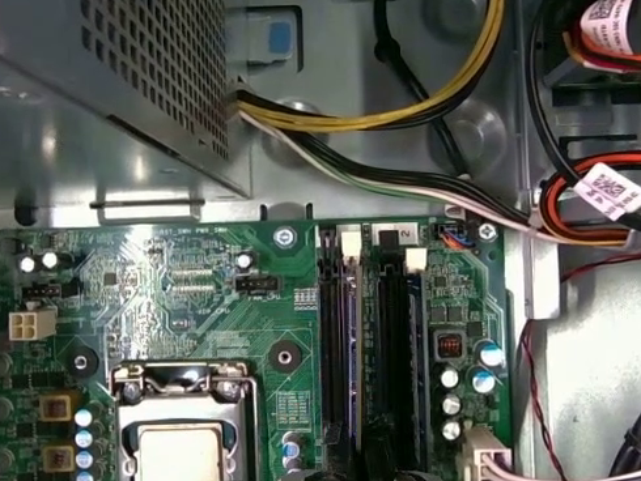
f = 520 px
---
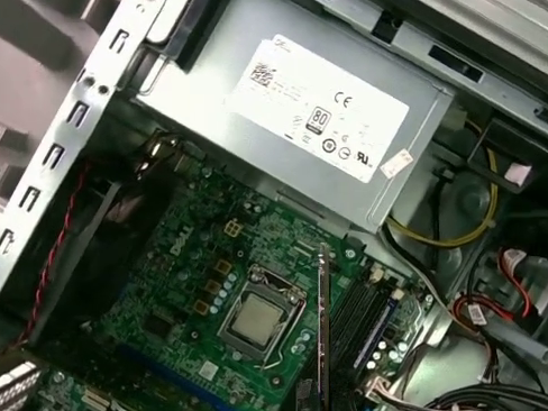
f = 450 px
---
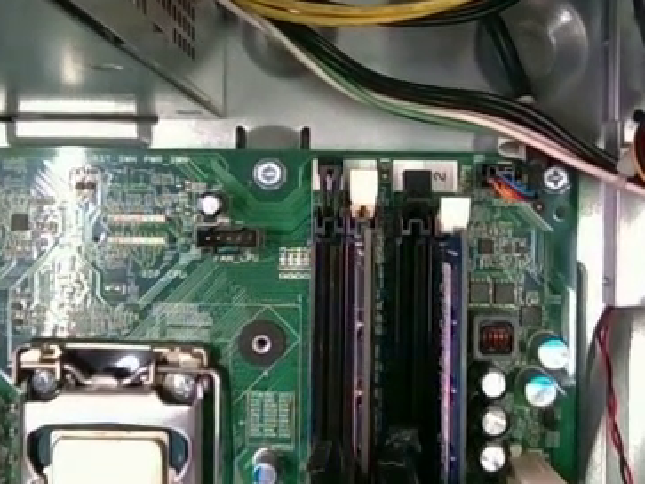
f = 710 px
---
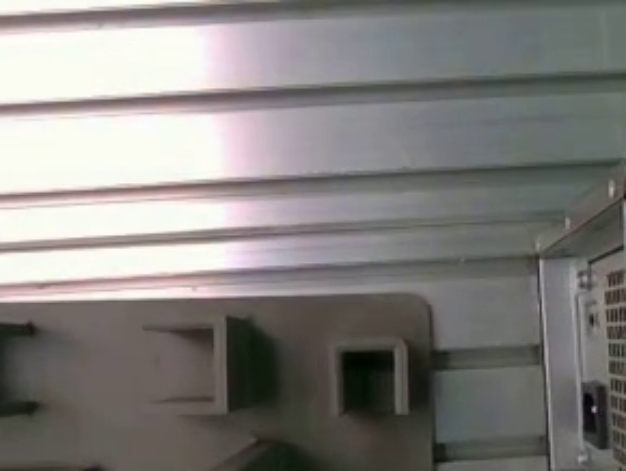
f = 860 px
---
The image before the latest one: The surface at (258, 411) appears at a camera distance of 18.3 cm.
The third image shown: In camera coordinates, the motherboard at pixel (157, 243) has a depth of 18.1 cm.
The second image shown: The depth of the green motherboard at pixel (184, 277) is 35.0 cm.
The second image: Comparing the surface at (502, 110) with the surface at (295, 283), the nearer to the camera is the surface at (502, 110).
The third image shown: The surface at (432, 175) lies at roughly 17.7 cm from the camera.
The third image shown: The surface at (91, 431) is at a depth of 17.9 cm.
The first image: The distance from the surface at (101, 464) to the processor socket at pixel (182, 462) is 3.0 cm.
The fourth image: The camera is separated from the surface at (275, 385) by 36.8 cm.
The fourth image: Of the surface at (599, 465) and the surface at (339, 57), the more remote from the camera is the surface at (339, 57).
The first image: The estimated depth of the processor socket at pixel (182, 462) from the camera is 18.2 cm.
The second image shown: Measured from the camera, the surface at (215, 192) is 36.0 cm away.
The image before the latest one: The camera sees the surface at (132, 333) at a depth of 18.2 cm.
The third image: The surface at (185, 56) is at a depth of 14.1 cm.
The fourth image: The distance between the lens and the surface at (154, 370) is 37.4 cm.
